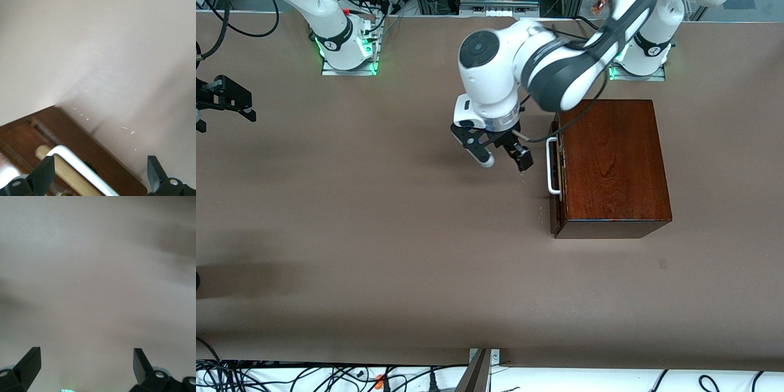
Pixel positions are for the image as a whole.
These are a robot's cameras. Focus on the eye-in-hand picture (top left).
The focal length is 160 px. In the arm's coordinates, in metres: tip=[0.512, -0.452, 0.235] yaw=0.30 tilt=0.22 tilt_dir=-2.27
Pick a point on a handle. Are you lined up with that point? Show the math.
Handle: at (81, 165)
Spot straight below the gripper: (124, 105)
Offset right in the picture ~ -0.058 m
Offset up in the picture ~ -0.072 m
Picture right, in the arm's axes = (cos(yaw), sin(yaw)) = (cos(0.30), sin(0.30)) = (0.955, 0.296)
Picture up, in the arm's axes = (-sin(yaw), cos(yaw)) = (-0.296, 0.955)
Move = offset right * picture right + offset up * picture up = -0.058 * (0.955, 0.296) + (-0.072) * (-0.296, 0.955) = (-0.034, -0.086) m
Goal = tip + move = (0.512, -0.452) + (-0.034, -0.086) = (0.478, -0.538) m
Distance to move = sqrt((-0.034)**2 + (-0.086)**2) = 0.092 m
Lined up (within 0.02 m)? 0.092 >= 0.02, so no
